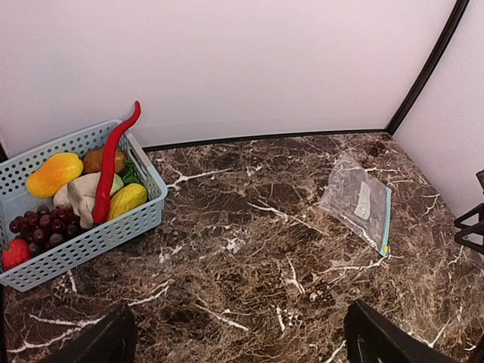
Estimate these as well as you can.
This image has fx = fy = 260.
gripper lateral delta to the long red chili at (108, 168): 7.9 inches to the left.
the red fruit at (13, 253) left/right of gripper: Left.
the long red chili at (108, 168) forward offset from the jaw tips along the approach axis: 11.1 inches.
the red fruit at (13, 253) forward distance from tips along the approach axis: 5.1 inches.
